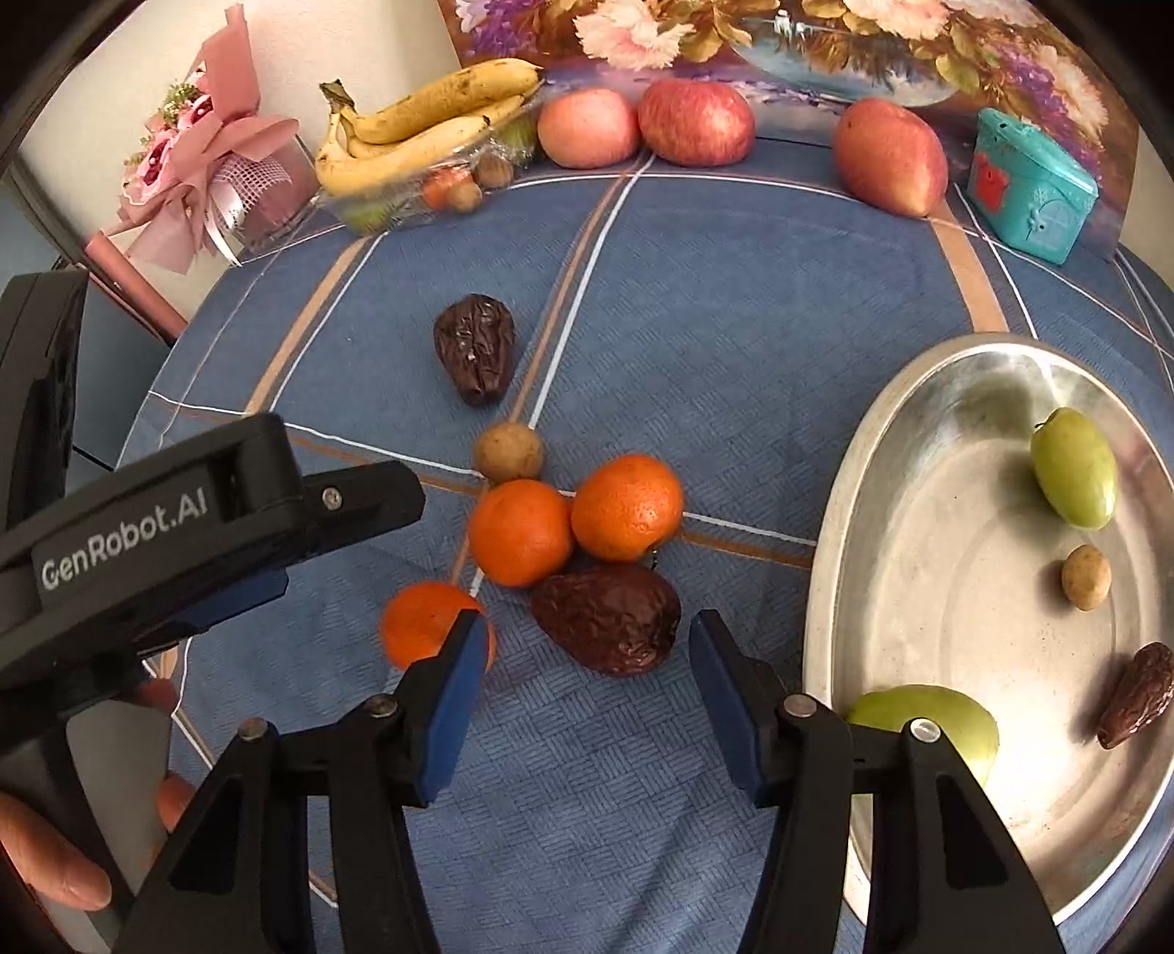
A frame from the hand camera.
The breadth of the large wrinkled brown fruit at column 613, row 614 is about 40 millimeters.
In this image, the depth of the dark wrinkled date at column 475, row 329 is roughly 182 millimeters.
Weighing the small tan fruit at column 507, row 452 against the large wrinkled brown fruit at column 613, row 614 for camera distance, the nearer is the large wrinkled brown fruit.
